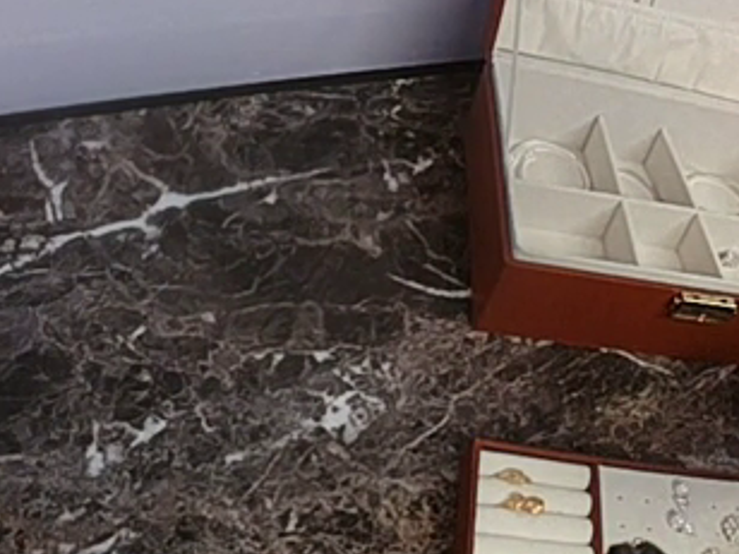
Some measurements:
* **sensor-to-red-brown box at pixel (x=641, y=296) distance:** 41.4 cm
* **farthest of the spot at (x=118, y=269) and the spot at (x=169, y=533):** The spot at (x=118, y=269)
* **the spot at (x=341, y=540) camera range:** 35.2 cm
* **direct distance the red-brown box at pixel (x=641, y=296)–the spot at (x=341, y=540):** 19.4 cm
